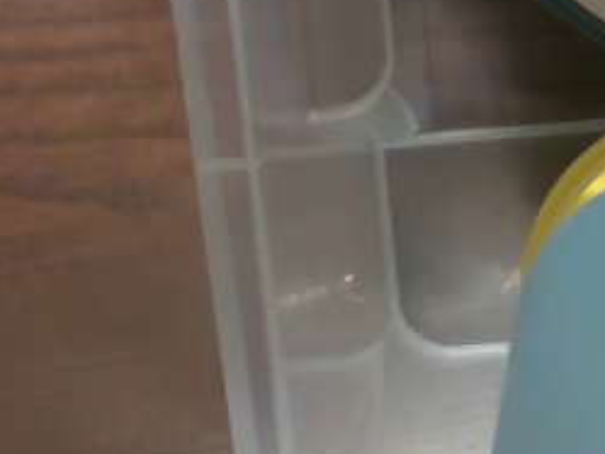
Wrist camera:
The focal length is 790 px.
<question>Is the surface at (287, 241) more than 16 cm from where the picture was taken? Write 1 for yes and 0 for no.</question>
<answer>1</answer>
<question>Is the surface at (455, 229) more than 50 cm from where the picture was taken? Write 1 for yes and 0 for no.</question>
<answer>0</answer>
<question>Is the surface at (280, 120) more than 52 cm from where the picture was taken? Write 1 for yes and 0 for no.</question>
<answer>0</answer>
<question>Is the surface at (105, 103) more than 10 cm from where the picture was taken? Write 1 for yes and 0 for no.</question>
<answer>1</answer>
<question>Is the surface at (421, 137) more than 40 cm from where the picture was taken? Write 1 for yes and 0 for no.</question>
<answer>0</answer>
<question>Is the surface at (484, 66) more than 13 cm from where the picture was taken? Write 1 for yes and 0 for no.</question>
<answer>1</answer>
<question>If I'm looking through this camera, how far away is the surface at (389, 406)?</question>
<answer>25.4 cm</answer>
<question>Using depth, how far is the surface at (287, 241) from the surface at (389, 406)?</question>
<answer>6.3 cm</answer>
